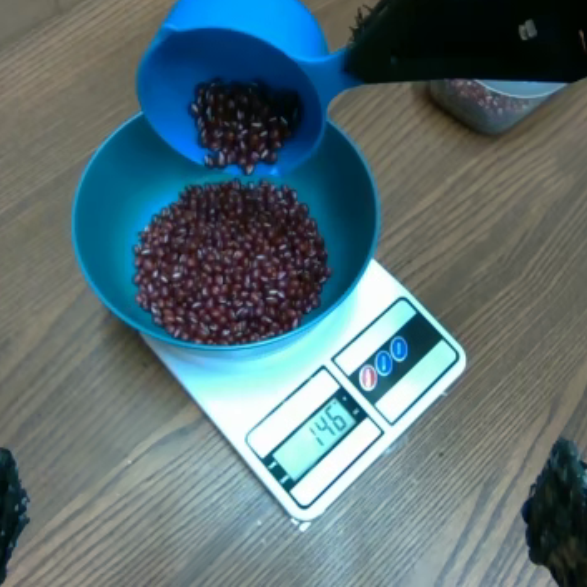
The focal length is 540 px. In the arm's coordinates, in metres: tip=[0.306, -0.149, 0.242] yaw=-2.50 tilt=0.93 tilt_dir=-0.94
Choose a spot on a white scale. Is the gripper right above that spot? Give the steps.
White scale: pixel (311, 403)
Going straight down, the gripper lands at: (276, 537)
Offset right in the picture ~ 0.020 m
Offset up in the picture ~ 0.075 m
Picture right, in the arm's axes = (cos(yaw), sin(yaw)) = (cos(-2.50), sin(-2.50)) = (-0.801, -0.598)
Picture up, in the arm's axes = (-sin(yaw), cos(yaw)) = (0.598, -0.801)
Move = offset right * picture right + offset up * picture up = 0.020 * (-0.801, -0.598) + 0.075 * (0.598, -0.801) = (0.029, -0.072) m
New position = tip + move = (0.306, -0.149) + (0.029, -0.072) = (0.335, -0.221) m
Distance to move = sqrt(0.029**2 + (-0.072)**2) = 0.078 m
Lined up (within 0.02 m)? 0.078 >= 0.02, so no
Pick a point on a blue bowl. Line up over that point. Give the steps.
Blue bowl: pixel (138, 177)
Going straight down, the gripper lands at: (276, 537)
Offset right in the picture ~ -0.090 m
Offset up in the picture ~ 0.203 m
Picture right, in the arm's axes = (cos(yaw), sin(yaw)) = (cos(-2.50), sin(-2.50)) = (-0.801, -0.598)
Picture up, in the arm's axes = (-sin(yaw), cos(yaw)) = (0.598, -0.801)
Move = offset right * picture right + offset up * picture up = -0.090 * (-0.801, -0.598) + 0.203 * (0.598, -0.801) = (0.193, -0.109) m
New position = tip + move = (0.306, -0.149) + (0.193, -0.109) = (0.499, -0.258) m
Distance to move = sqrt(0.193**2 + (-0.109)**2) = 0.222 m
Lined up already (within 0.02 m)? 0.222 >= 0.02, so no
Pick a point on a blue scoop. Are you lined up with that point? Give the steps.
Blue scoop: pixel (238, 35)
Going straight down, the gripper lands at: (276, 537)
Offset right in the picture ~ -0.018 m
Offset up in the picture ~ 0.166 m
Picture right, in the arm's axes = (cos(yaw), sin(yaw)) = (cos(-2.50), sin(-2.50)) = (-0.801, -0.598)
Picture up, in the arm's axes = (-sin(yaw), cos(yaw)) = (0.598, -0.801)
Move = offset right * picture right + offset up * picture up = -0.018 * (-0.801, -0.598) + 0.166 * (0.598, -0.801) = (0.114, -0.122) m
New position = tip + move = (0.306, -0.149) + (0.114, -0.122) = (0.420, -0.271) m
Distance to move = sqrt(0.114**2 + (-0.122)**2) = 0.167 m
Lined up (within 0.02 m)? 0.167 >= 0.02, so no
